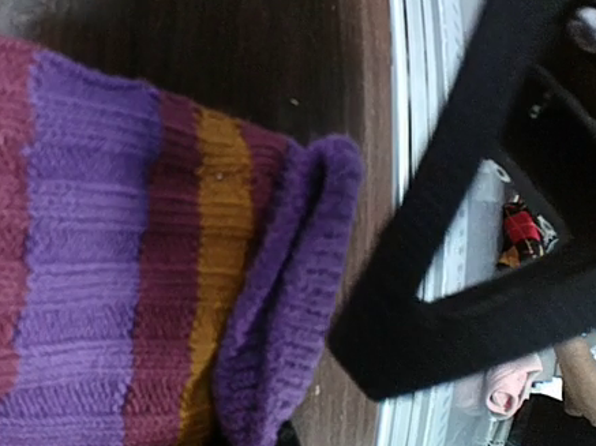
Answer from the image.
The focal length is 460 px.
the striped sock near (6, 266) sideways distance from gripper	3 cm left
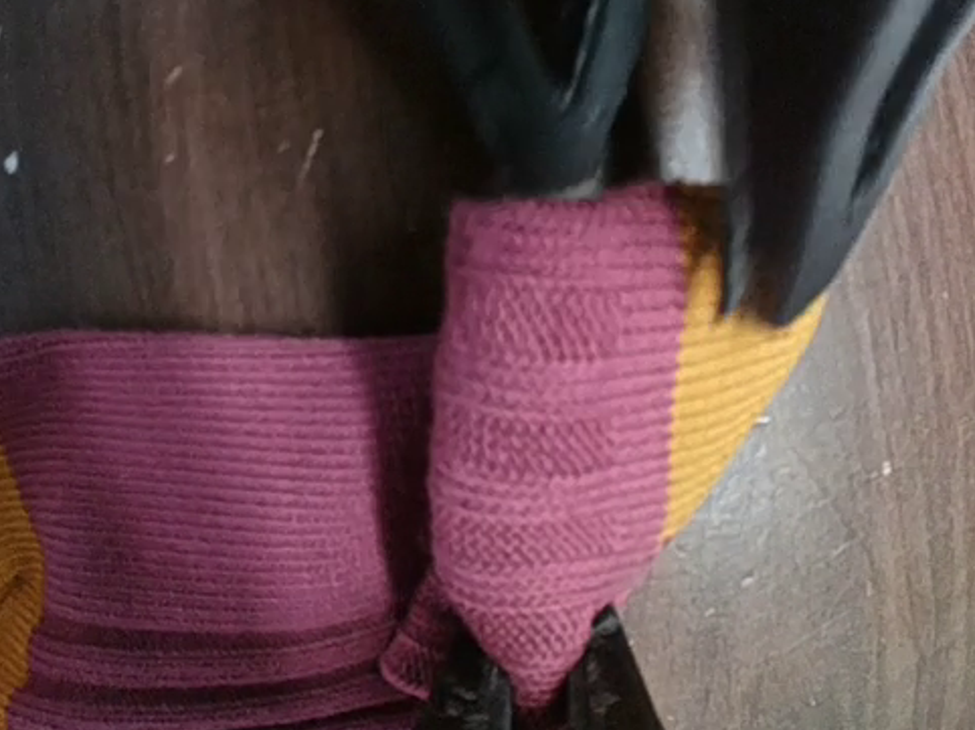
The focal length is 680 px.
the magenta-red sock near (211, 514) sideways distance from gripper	5 cm left
